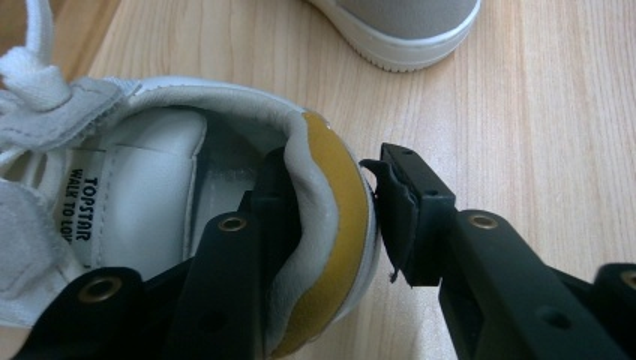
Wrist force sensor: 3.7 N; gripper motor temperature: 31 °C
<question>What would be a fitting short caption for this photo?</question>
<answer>Gripper at the heel of a white sneaker</answer>
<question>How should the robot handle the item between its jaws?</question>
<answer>Close the jaws gently on the padded heel and lift slowly so the soft material isn't crushed or dropped.</answer>
<question>Report the depth value at the yellow heel collar at pixel 341,225. Report lengths in mm.</question>
<answer>Judging by eye, the yellow heel collar at pixel 341,225 is 77 mm from the camera.</answer>
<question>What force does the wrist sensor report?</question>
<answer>3.7 N</answer>
<question>Tell me the distance from the viewpoint to pixel 465,107. Report lengths in mm.</question>
<answer>The camera is separated from pixel 465,107 by 151 mm.</answer>
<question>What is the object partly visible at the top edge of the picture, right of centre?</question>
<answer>It is part of a grey shoe with a white sole.</answer>
